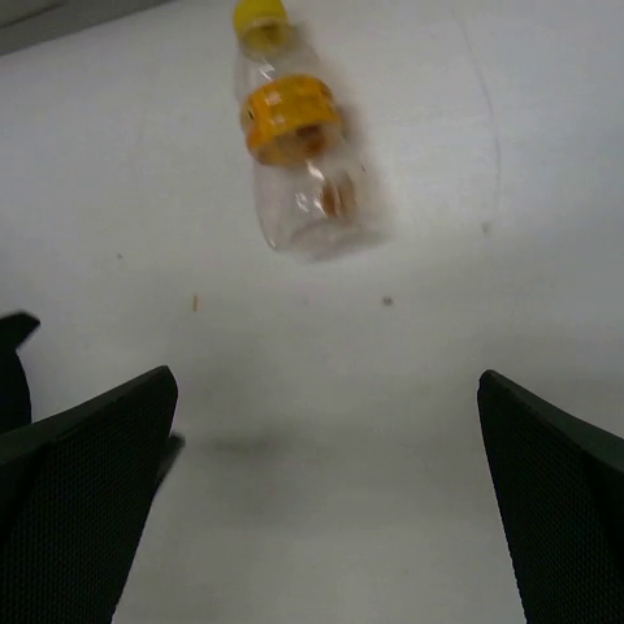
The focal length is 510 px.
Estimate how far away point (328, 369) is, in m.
0.34
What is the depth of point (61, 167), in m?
0.39
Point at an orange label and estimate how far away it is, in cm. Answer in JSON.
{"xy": [290, 120], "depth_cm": 27.5}
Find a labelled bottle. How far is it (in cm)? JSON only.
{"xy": [308, 169], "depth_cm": 32.7}
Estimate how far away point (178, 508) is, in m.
0.39
